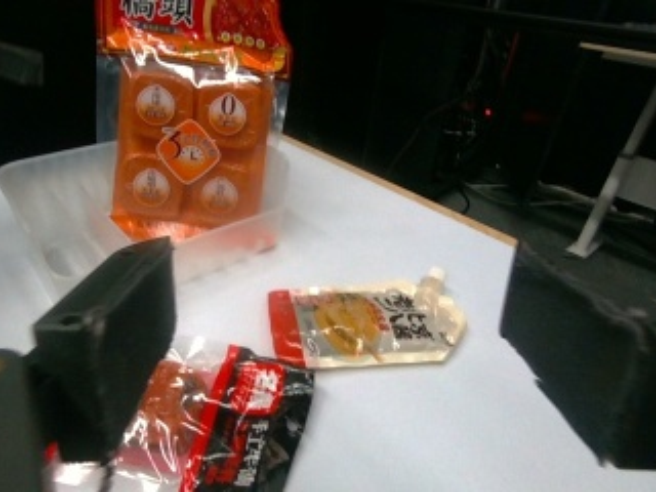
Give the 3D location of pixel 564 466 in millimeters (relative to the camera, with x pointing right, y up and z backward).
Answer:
(149, -139, -291)

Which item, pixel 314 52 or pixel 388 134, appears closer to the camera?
pixel 314 52

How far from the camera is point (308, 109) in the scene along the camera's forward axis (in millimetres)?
1593

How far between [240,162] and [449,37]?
1.32 m

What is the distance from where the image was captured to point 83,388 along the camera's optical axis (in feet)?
0.20

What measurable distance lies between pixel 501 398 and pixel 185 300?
10.35 inches

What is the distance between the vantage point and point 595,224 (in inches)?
64.04

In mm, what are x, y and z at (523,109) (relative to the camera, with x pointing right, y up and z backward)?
(854, 599, -2018)

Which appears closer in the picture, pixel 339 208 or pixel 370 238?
pixel 370 238

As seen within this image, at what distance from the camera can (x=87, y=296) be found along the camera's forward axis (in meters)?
0.07

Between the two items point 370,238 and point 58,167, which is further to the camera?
point 370,238

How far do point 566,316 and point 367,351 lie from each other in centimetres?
27.1

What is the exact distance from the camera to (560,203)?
2042mm

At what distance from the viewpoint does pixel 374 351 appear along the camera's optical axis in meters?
0.34

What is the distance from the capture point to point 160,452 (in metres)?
0.25

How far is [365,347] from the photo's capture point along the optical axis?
13.45 inches

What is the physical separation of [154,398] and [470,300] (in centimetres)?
28.8

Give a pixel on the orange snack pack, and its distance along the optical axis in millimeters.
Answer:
(191, 134), 422 millimeters
